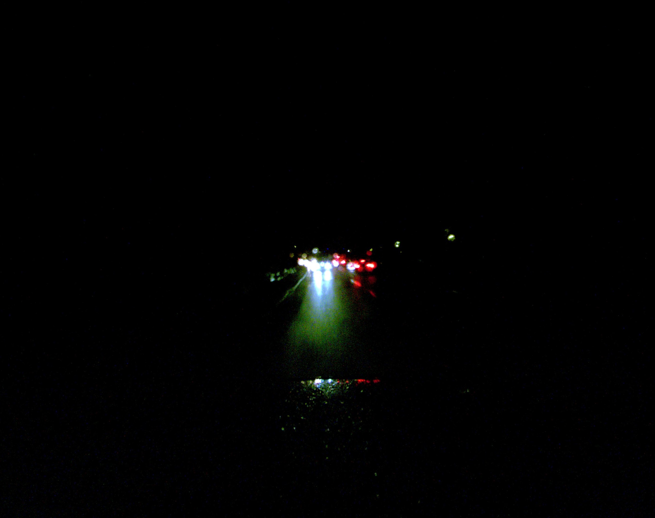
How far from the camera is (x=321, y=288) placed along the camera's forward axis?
13.2 m

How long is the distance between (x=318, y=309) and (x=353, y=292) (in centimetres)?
339

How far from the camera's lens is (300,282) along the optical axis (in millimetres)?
15745

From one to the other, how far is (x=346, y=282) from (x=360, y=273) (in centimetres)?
537

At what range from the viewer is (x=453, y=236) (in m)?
62.9

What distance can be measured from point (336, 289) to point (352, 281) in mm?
3310

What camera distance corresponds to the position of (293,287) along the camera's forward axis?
12.7 metres

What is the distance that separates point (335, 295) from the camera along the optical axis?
1018 cm

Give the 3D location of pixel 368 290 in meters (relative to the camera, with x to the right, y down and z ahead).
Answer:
(1.91, 1.39, 10.98)

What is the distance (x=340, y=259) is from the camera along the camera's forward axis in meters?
42.7

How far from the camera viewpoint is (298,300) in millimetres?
9690

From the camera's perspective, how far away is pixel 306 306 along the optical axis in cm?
845

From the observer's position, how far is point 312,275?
23735 millimetres

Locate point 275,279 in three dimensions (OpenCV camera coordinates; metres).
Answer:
(-3.58, 1.24, 15.53)

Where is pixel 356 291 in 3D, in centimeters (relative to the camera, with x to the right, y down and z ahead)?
(134, 143, 1098)
